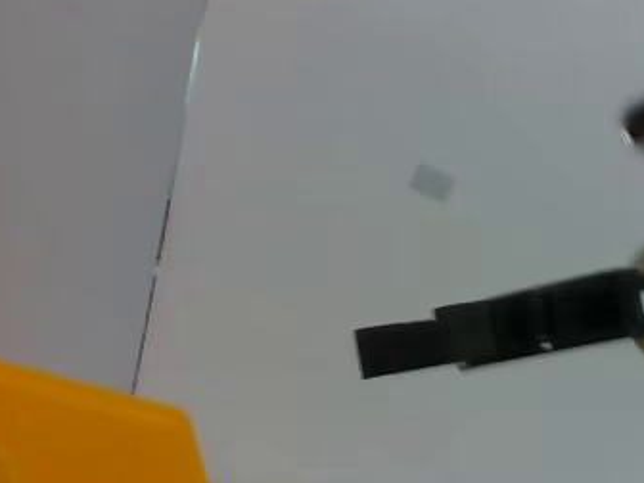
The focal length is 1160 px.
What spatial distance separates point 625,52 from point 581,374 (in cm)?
22.5

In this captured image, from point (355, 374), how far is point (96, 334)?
18.7 cm

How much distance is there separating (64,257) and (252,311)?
0.507 feet

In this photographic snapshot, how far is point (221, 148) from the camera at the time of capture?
0.886m

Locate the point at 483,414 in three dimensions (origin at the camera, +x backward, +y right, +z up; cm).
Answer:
(-83.0, 11.6, -12.5)

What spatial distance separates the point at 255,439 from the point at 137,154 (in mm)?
228

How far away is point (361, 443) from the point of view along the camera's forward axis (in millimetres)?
856

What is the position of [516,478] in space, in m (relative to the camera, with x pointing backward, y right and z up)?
(-0.823, 0.139, -0.170)

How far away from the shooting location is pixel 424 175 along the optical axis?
2.765 ft

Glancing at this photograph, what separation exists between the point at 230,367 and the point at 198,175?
0.480ft

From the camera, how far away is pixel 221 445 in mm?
887

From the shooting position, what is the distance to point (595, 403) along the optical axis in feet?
2.648

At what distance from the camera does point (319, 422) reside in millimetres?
865

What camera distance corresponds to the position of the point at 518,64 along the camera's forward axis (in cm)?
82.2

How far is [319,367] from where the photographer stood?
2.839 feet

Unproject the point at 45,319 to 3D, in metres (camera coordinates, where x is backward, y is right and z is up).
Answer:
(-0.779, -0.180, -0.051)

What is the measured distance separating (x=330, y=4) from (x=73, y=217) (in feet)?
0.792

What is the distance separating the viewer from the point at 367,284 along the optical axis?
85.5 cm
